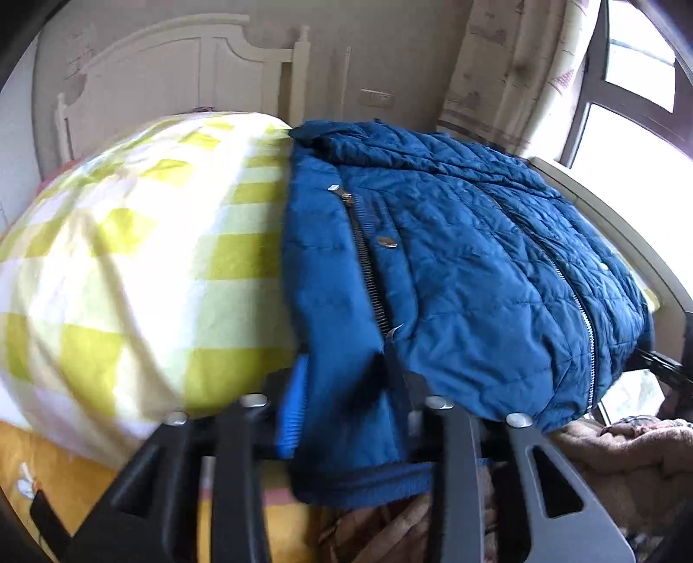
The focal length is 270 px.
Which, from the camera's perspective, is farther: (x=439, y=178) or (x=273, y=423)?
(x=439, y=178)

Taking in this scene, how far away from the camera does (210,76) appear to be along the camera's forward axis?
77.4 cm

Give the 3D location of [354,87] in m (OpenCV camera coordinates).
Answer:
(0.023, -0.912, 0.976)

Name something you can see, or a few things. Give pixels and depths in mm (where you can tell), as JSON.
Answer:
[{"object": "yellow-green checked cover", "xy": [143, 260], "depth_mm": 144}, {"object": "white headboard", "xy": [173, 74]}, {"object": "blue quilted jacket", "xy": [468, 269], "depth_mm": 188}, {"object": "window", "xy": [641, 87]}]

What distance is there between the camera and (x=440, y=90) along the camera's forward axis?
3.331 feet

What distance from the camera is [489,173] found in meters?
0.360

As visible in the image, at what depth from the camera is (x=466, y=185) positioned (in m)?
0.322

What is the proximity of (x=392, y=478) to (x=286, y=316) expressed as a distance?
0.109 metres

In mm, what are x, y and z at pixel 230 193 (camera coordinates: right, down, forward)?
(-126, -99, 252)

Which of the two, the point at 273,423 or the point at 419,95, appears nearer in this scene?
the point at 273,423

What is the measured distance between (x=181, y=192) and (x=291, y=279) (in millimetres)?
159

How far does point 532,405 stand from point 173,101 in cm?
146.3

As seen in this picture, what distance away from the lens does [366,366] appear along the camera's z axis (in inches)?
4.72

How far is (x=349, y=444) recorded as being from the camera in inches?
3.87

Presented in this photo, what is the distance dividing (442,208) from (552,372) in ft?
0.613

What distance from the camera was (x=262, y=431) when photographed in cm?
6.9

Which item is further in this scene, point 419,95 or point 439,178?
point 419,95

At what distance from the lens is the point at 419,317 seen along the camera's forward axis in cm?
16.1
